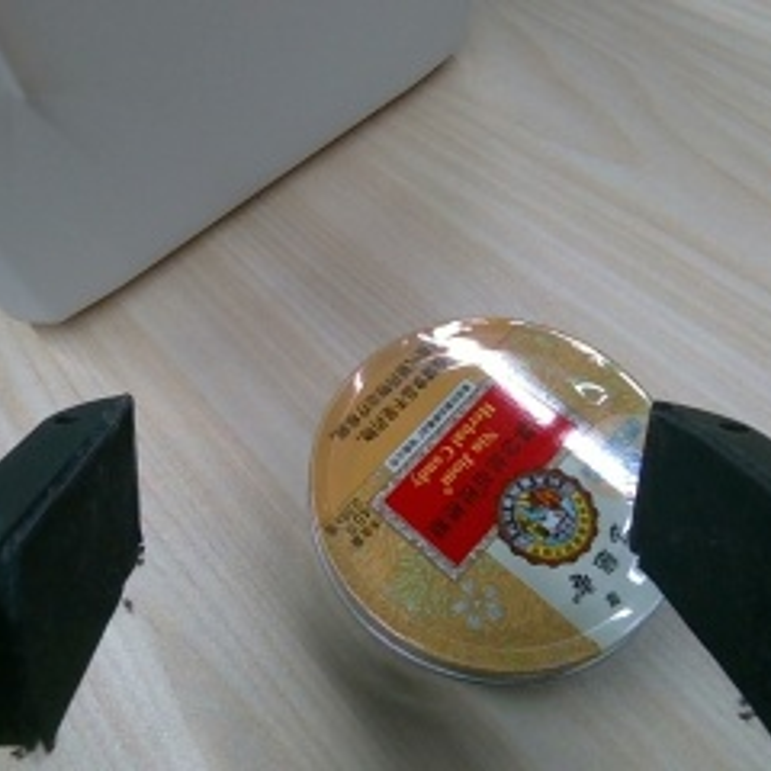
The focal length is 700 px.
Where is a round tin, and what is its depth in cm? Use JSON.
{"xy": [480, 441], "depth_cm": 13.5}
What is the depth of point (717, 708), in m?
0.13
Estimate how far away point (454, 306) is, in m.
0.18
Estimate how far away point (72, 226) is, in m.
0.16
